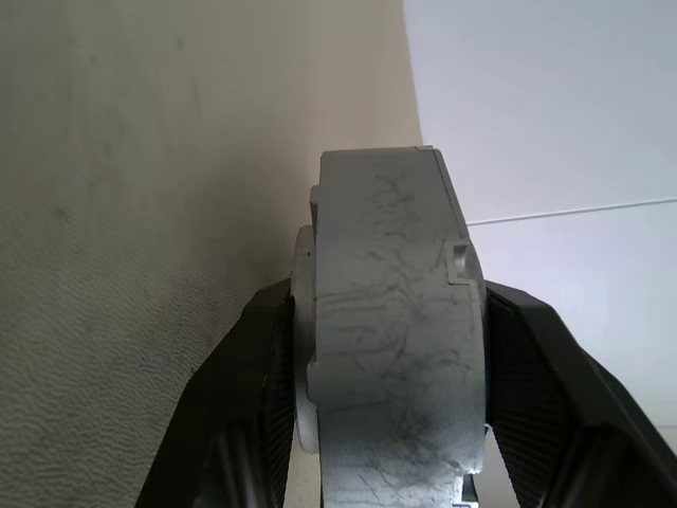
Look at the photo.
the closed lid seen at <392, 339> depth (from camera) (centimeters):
7.1
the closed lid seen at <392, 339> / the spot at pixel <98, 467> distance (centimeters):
5.8
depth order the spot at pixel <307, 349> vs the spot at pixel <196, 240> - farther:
spot at pixel <196, 240>
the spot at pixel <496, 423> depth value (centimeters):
8.0
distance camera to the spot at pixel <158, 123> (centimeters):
10.2
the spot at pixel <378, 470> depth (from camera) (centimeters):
7.2
